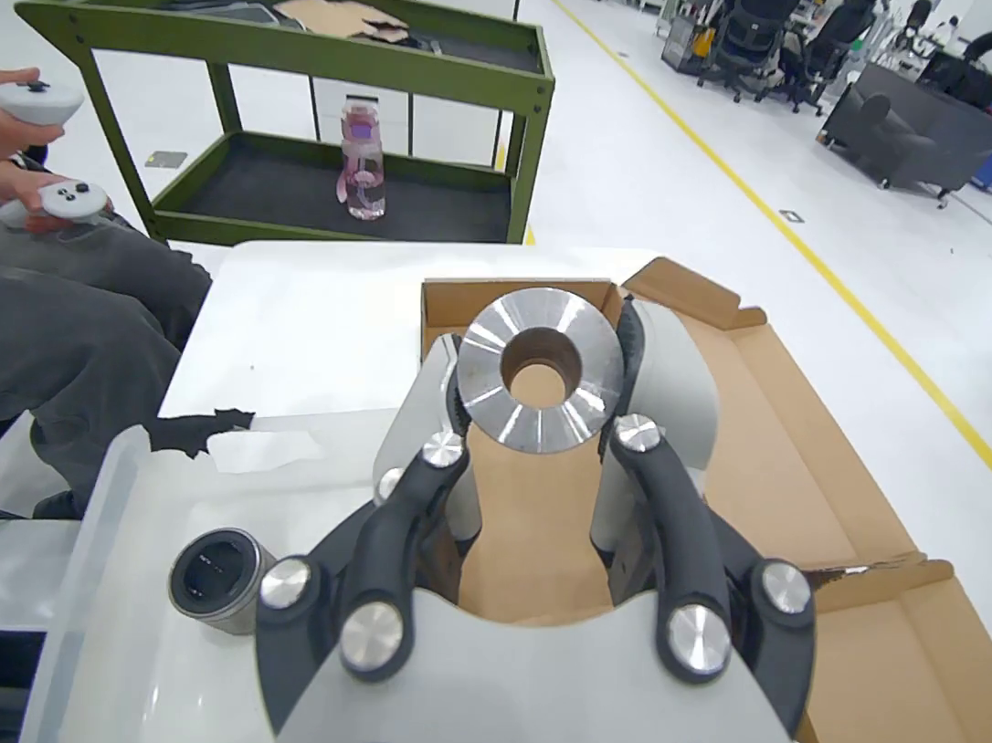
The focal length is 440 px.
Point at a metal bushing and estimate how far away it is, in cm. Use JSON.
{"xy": [215, 580], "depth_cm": 26.4}
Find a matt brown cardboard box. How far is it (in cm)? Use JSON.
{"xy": [921, 737], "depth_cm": 28.5}
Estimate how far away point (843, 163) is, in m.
3.158
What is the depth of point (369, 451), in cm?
33.8
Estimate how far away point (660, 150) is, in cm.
252.8
